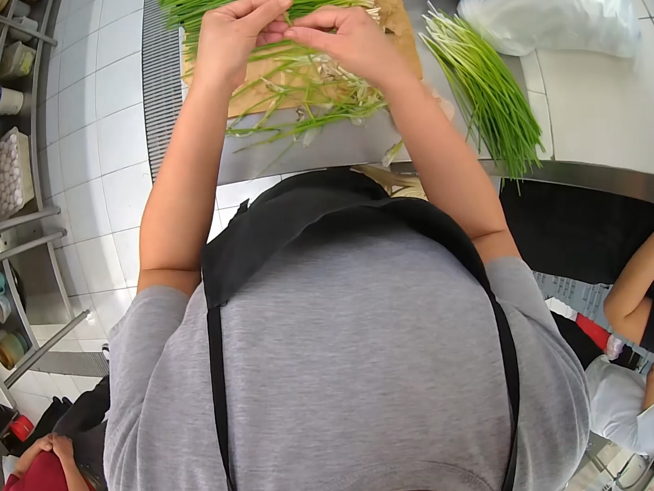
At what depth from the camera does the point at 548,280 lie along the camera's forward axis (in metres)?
1.189

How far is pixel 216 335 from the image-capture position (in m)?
0.159

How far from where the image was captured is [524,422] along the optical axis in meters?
0.116

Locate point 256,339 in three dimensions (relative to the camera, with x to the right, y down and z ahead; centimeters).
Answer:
(-4.1, 5.5, 15.8)

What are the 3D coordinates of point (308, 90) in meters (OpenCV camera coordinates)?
(-0.022, -0.215, 0.354)

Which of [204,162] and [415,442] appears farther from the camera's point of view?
[204,162]

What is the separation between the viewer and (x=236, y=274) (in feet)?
0.622

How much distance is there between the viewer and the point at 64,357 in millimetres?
1322

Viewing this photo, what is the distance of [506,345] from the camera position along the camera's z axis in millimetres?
149

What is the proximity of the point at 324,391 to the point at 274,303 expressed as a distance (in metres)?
0.065

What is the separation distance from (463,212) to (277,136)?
257 mm

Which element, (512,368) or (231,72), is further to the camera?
(231,72)

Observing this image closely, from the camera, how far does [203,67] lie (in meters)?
0.195

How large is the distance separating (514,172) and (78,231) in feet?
5.903

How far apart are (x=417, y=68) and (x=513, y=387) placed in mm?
434

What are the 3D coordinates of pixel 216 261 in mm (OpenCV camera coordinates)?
(-85, 12, 210)

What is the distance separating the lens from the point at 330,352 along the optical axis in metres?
0.157

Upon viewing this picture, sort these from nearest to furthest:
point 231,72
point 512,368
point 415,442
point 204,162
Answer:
point 415,442 → point 512,368 → point 231,72 → point 204,162

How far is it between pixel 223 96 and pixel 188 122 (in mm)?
38

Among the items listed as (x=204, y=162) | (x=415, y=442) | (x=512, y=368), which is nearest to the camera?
(x=415, y=442)

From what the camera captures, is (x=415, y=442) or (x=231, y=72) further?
(x=231, y=72)

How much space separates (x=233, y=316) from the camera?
0.549 feet

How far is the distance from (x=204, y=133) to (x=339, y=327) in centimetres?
19.6
